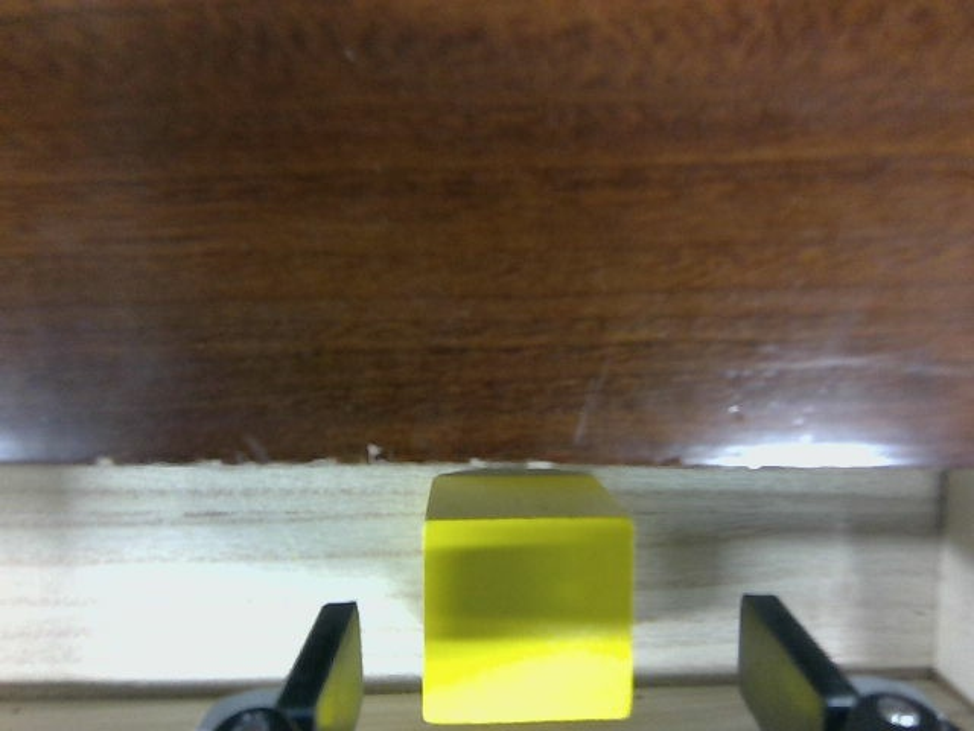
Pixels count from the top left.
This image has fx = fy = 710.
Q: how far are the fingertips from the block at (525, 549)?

1.7 centimeters.

